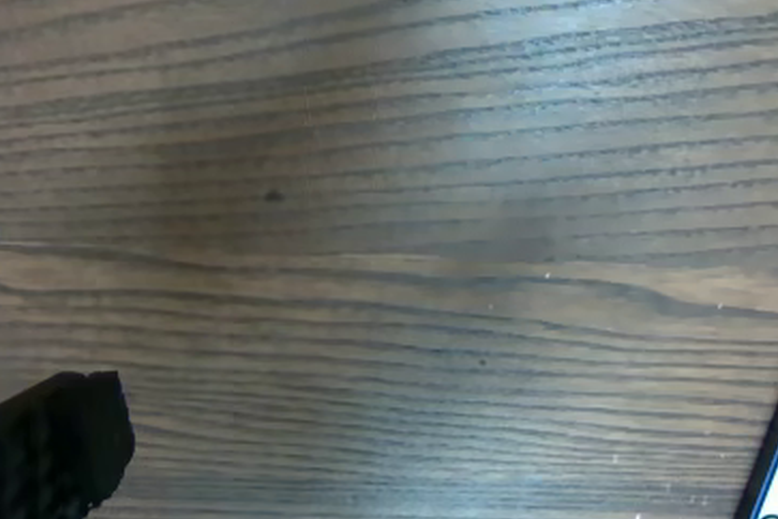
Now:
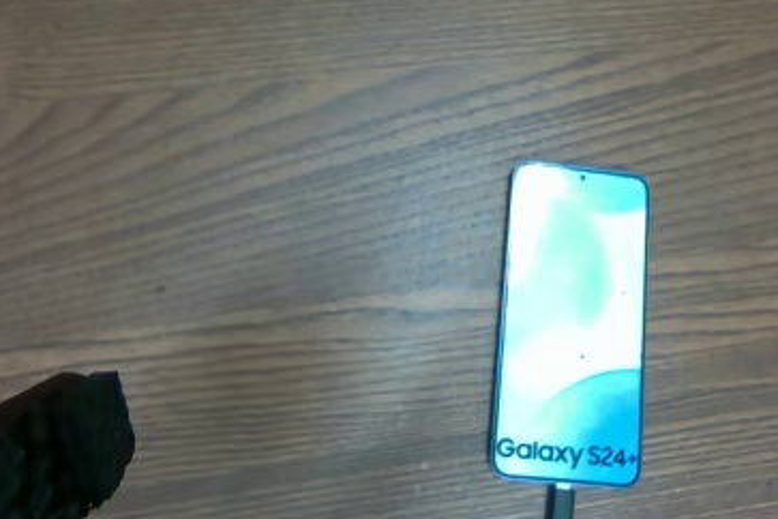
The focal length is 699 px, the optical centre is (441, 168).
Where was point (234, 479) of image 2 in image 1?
[360, 489]
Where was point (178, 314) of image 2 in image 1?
[300, 240]
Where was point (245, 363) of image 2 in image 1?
[396, 333]
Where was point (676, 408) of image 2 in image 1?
out of view
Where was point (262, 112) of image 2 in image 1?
out of view
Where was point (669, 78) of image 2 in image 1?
out of view
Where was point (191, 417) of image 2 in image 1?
[306, 395]
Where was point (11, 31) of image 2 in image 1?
out of view
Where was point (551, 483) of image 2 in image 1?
out of view
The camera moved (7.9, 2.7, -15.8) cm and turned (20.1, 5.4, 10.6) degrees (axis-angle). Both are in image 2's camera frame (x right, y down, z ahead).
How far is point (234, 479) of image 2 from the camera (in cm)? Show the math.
Match in image 1: (360, 489)
Lens distortion: small
Corrected for the turn = (360, 489) rotated by (-20.1, -5.4, -10.6) degrees = (365, 889)
Parallax in y = 889 − 479 = 410 px
Pixels from centre = 889 − 168 = 721 px
Depth = (focal length × move down − pixels from centre × move ahead) / parallax = (699 × 2.7 − 721 × (-15.8)) / 410 = (1887.3 − (-11391.8)) / 410 = 13279.1 / 410 = 32.4 cm
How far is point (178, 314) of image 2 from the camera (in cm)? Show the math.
Match in image 1: (300, 240)
Lens distortion: small
Corrected for the turn = (300, 240) rotated by (-20.1, -5.4, -10.6) degrees = (252, 549)
Parallax in y = 549 − 314 = 235 px
Pixels from centre = 549 − 168 = 381 px
Depth = (focal length × move down − pixels from centre × move ahead) / parallax = (699 × 2.7 − 381 × (-15.8)) / 235 = (1887.3 − (-6019.8)) / 235 = 7907.1 / 235 = 33.6 cm
